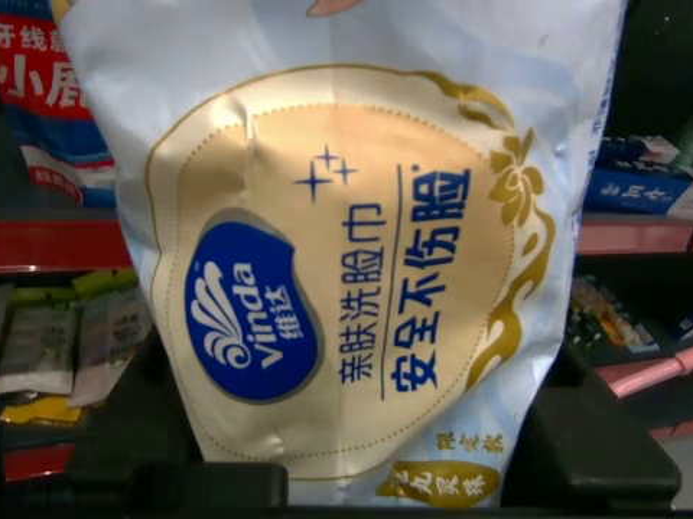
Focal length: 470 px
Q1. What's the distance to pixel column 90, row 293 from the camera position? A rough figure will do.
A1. Somewhere near 28 in.

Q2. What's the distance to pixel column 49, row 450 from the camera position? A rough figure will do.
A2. Somewhere near 24 in.

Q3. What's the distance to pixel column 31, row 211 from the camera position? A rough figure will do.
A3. Somewhere near 13 in.

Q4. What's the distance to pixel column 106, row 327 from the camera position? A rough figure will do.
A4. Somewhere near 26 in.

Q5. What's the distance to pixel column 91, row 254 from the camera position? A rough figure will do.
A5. Somewhere near 14 in.

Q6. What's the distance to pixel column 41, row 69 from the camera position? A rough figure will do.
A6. Somewhere near 11 in.

